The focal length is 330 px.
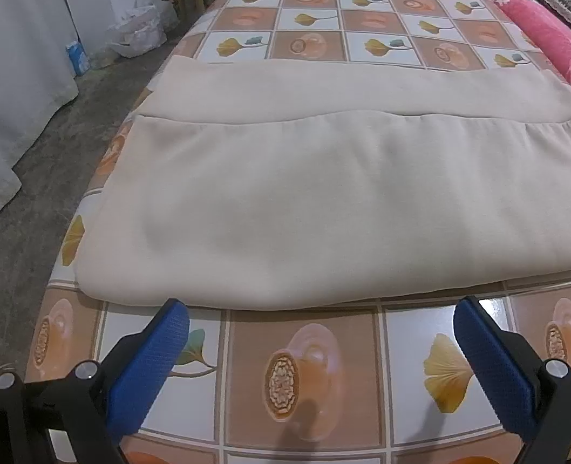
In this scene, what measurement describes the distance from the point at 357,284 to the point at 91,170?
3.600 feet

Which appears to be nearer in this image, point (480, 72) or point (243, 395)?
point (243, 395)

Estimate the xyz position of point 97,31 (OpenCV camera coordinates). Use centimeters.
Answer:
(-104.9, -103.6, 133.3)

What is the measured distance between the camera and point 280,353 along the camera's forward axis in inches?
7.85

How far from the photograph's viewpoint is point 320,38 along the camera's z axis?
399mm

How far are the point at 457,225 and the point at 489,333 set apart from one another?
123 mm

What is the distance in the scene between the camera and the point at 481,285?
20.8cm

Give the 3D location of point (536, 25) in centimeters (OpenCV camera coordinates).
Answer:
(46.0, -38.6, 39.5)

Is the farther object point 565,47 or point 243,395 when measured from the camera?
point 565,47

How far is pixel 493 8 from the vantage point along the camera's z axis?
1.445ft

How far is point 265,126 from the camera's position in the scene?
0.824 ft

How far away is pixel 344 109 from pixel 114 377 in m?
0.244

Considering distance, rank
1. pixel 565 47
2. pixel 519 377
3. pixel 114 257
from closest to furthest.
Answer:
pixel 519 377
pixel 114 257
pixel 565 47

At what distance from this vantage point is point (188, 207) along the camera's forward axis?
0.234 metres

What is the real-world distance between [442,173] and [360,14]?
1.290ft

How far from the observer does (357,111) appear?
0.240 meters

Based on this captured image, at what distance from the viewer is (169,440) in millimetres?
173

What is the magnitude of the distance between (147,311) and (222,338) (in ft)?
0.196

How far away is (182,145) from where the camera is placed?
0.850 feet

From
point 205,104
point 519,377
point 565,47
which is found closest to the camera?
point 519,377

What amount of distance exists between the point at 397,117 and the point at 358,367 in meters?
0.182

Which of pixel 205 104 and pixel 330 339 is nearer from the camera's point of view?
pixel 330 339

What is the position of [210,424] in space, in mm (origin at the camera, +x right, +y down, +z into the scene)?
(-49, 120, 178)
